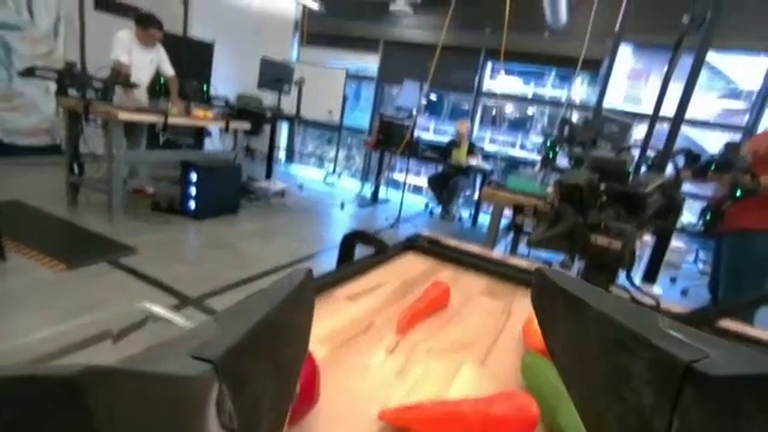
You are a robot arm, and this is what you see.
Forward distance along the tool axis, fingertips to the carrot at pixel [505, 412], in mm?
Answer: About 167 mm.
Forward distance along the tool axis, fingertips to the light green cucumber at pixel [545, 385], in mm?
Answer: About 211 mm.
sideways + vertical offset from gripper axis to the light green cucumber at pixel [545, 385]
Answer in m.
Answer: It's 0.15 m to the right and 0.23 m down in the gripper's frame.
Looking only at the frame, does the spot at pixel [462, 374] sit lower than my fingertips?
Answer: Yes.
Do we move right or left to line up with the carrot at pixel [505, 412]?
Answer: I'm going with right.
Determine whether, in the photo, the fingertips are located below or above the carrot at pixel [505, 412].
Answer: The fingertips appear above the carrot at pixel [505, 412] in the photo.
